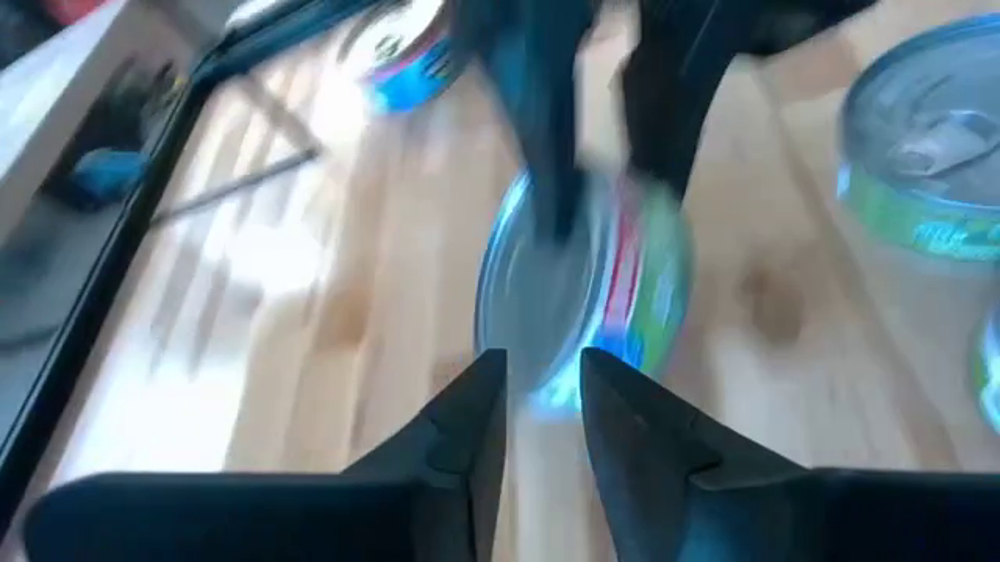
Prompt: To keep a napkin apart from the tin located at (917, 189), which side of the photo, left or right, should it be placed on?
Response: left

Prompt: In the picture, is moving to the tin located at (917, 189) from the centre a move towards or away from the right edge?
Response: towards

